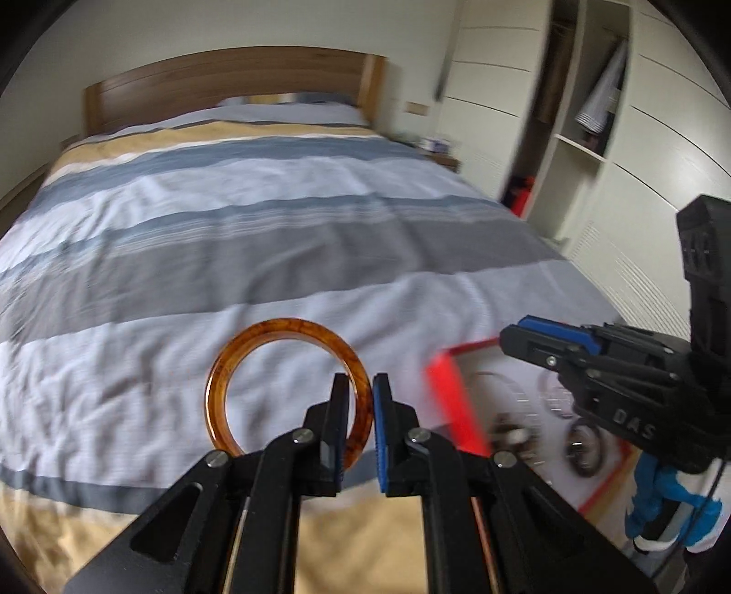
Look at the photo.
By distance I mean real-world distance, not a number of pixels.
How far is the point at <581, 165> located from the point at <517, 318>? 1.513 metres or so.
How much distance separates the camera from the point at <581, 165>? It's roughly 1.069 metres from the lens.
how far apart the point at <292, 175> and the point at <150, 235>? They're about 0.346 metres apart.
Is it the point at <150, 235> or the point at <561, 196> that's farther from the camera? The point at <561, 196> is the farther one.
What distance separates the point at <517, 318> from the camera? I'd say 0.335 metres.
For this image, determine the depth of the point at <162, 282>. About 0.285 metres.
